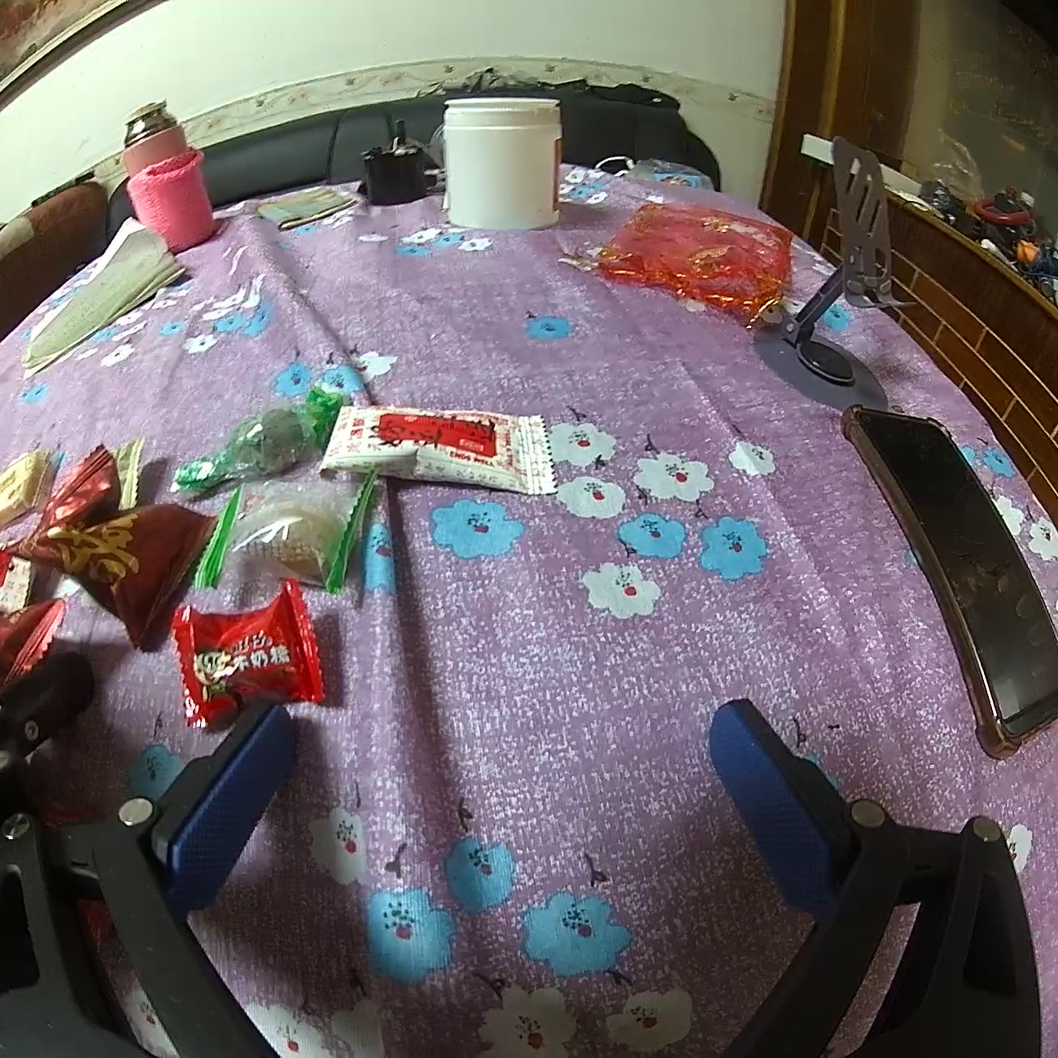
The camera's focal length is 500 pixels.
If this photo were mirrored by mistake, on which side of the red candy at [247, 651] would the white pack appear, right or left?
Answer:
left
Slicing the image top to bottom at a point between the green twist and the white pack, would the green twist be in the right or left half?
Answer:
left
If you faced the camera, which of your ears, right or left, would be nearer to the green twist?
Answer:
right
